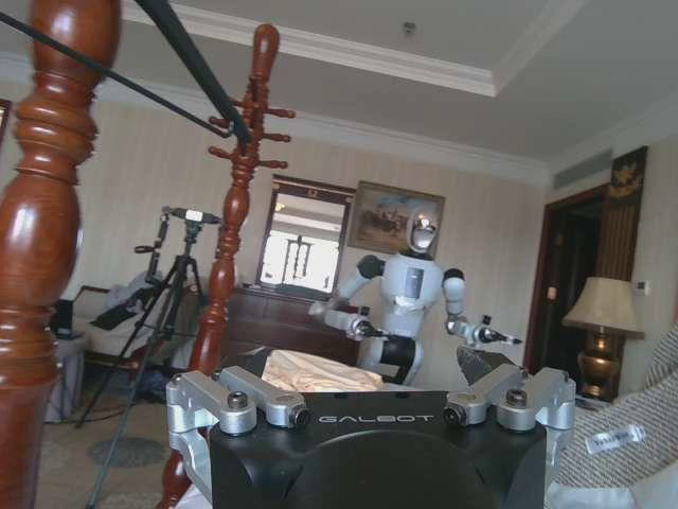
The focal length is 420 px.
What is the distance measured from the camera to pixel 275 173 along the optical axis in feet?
12.290

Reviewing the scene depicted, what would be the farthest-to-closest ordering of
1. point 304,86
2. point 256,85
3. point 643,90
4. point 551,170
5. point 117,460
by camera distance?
point 551,170, point 304,86, point 643,90, point 117,460, point 256,85

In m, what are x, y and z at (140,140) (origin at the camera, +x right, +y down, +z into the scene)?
(-1.799, -1.076, 3.714)

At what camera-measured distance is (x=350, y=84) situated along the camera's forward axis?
311.2cm

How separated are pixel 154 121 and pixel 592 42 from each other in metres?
3.393

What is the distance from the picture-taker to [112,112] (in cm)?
371.3

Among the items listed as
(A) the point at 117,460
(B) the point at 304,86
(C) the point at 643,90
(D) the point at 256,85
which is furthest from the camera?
(B) the point at 304,86

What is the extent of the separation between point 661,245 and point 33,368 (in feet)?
10.090

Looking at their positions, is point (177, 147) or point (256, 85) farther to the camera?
point (177, 147)

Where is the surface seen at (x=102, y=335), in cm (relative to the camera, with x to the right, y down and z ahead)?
(-166.6, 52.3, 289.0)

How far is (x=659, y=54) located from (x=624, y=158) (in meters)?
0.831

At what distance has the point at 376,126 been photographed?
3804mm

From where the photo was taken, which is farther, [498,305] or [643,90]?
[498,305]

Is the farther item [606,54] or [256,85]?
[606,54]

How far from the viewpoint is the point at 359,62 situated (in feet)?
9.363

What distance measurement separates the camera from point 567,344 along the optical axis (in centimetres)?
363.5

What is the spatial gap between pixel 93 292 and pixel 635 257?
13.476ft

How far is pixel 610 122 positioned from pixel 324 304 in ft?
8.454

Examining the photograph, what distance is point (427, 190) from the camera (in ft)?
12.712

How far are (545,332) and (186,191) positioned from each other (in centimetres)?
343.2

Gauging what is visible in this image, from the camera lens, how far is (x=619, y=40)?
7.176 ft

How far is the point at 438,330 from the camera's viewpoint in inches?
149.66

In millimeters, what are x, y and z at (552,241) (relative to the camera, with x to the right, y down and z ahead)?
(1917, -176, 3769)
